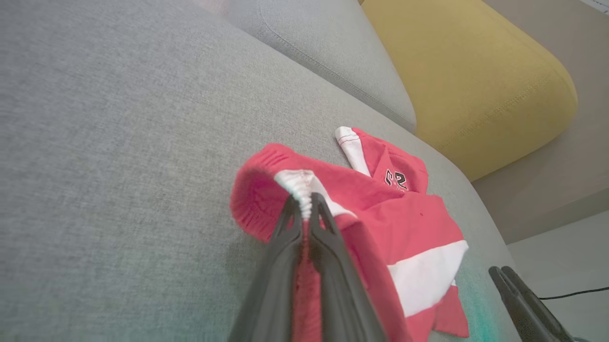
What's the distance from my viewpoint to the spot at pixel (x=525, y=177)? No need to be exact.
72 cm.

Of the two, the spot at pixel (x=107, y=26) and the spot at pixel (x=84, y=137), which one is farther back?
The spot at pixel (x=107, y=26).

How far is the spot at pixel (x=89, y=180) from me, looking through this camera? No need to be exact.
11 cm.

